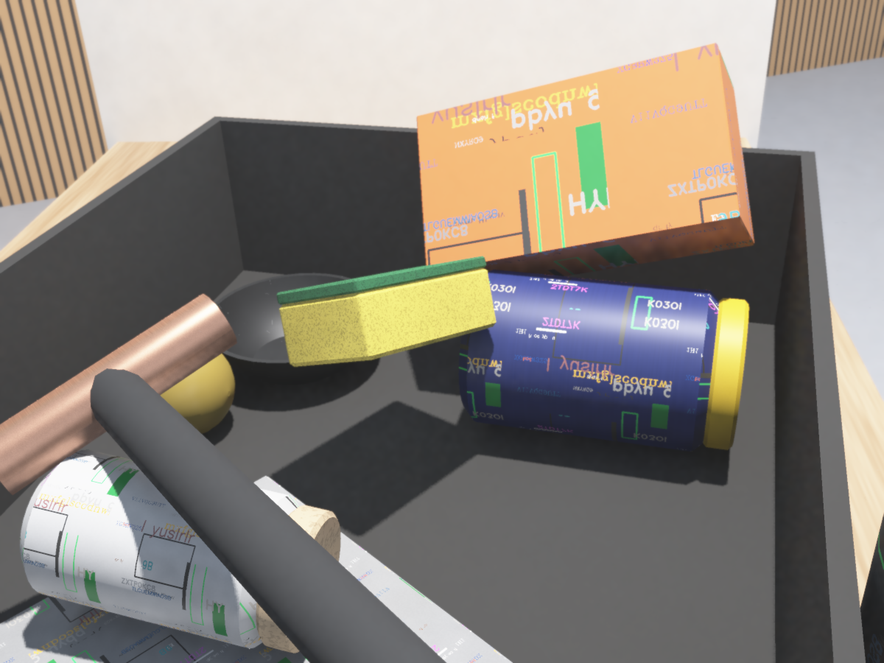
<question>From where this photo was taken, how far away is the sponge at (386, 312)? (Unit: centimeters)</question>
<answer>Estimated at 44 cm.</answer>
<question>From where this photo was taken, how far away is the surface at (389, 293)? (Unit: centimeters)</question>
<answer>Estimated at 45 cm.</answer>
<question>From where this photo was taken, how far away is the jar at (608, 361)? (Unit: centimeters)</question>
<answer>Estimated at 49 cm.</answer>
<question>From where this photo was taken, how far away is the box at (589, 170)? (Unit: centimeters)</question>
<answer>Estimated at 52 cm.</answer>
<question>From where this photo was taken, how far away is the surface at (42, 180)? (Unit: centimeters)</question>
<answer>Estimated at 256 cm.</answer>
<question>From where this photo was taken, how far away is the surface at (776, 203)? (Unit: centimeters)</question>
<answer>Estimated at 60 cm.</answer>
<question>Can you tell how far the surface at (536, 435) is from the camera? (Unit: centimeters)</question>
<answer>Estimated at 55 cm.</answer>
